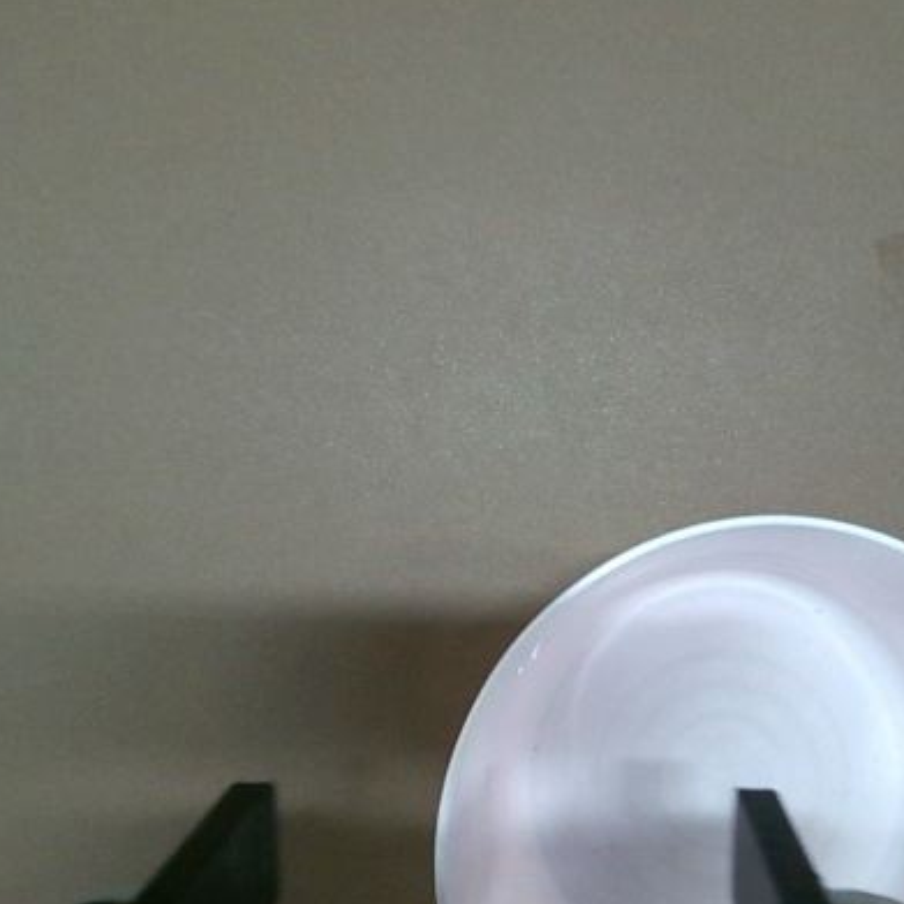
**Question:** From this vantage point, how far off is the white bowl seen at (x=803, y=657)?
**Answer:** The camera sees the white bowl seen at (x=803, y=657) at a depth of 196 millimetres.

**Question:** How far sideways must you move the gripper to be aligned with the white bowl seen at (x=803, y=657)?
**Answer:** Taken left-right from the claw, the white bowl seen at (x=803, y=657) is located 63 millimetres to the right.

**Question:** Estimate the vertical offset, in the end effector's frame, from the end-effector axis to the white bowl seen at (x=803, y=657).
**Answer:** To bring the jaws onto the white bowl seen at (x=803, y=657) vertically in the wrist view, the gripper should travel 20 millimetres up.

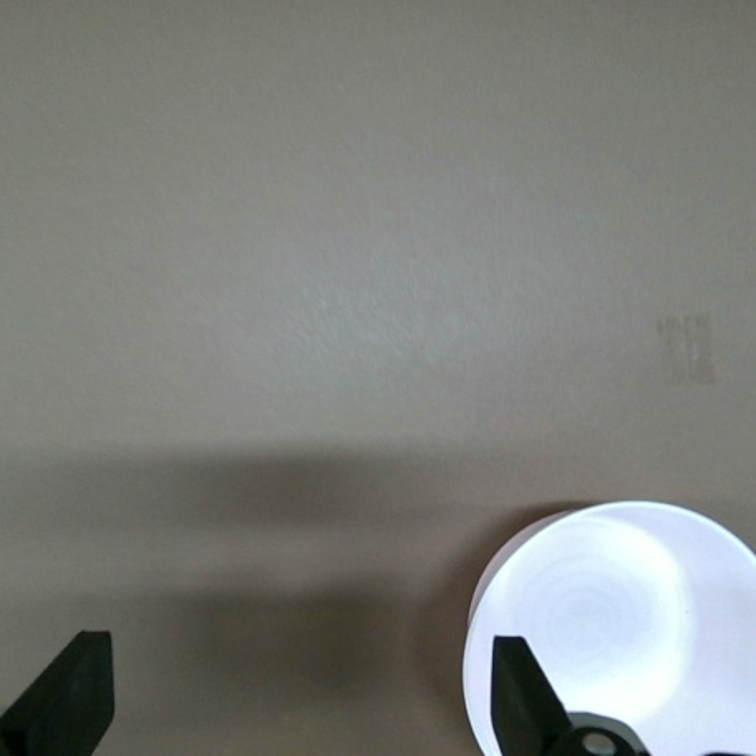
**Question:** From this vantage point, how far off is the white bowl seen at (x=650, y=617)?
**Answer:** The camera sees the white bowl seen at (x=650, y=617) at a depth of 268 millimetres.

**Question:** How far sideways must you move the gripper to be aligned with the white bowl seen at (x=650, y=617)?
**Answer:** Taken left-right from the claw, the white bowl seen at (x=650, y=617) is located 138 millimetres to the right.

